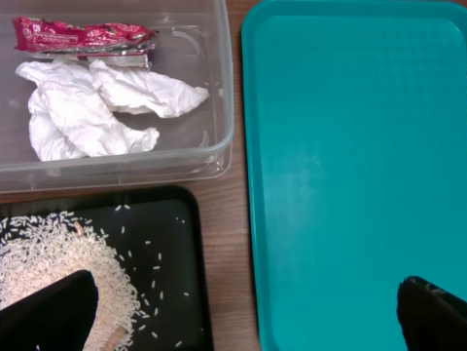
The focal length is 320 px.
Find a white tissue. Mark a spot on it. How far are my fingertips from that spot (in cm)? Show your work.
Where the fingertips would meet: at (245, 288), depth ≈ 9.5 cm
White tissue: at (136, 91), depth ≈ 29.8 cm
Forward = object depth − fingertip depth = 29.8 − 9.5 = 20.3 cm
Right of the fingertips ≈ -10.5 cm
Down from the fingertips ≈ -11.4 cm
Distance = √(forward² + right² + down²) = √(20.3² + (-10.5)² + (-11.4)²) = 25.5 cm
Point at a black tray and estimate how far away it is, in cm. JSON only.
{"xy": [161, 220], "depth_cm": 32.3}
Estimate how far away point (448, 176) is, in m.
0.366
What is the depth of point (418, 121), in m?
0.374
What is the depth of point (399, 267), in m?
0.342
